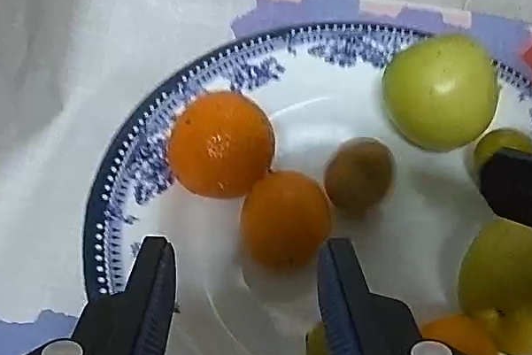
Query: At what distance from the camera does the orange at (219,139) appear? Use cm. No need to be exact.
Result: 19 cm.
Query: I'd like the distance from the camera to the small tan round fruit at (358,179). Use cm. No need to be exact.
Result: 20 cm.
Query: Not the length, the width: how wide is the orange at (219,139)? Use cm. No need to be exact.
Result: 4 cm.
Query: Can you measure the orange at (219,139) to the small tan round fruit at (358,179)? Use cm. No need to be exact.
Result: 5 cm.
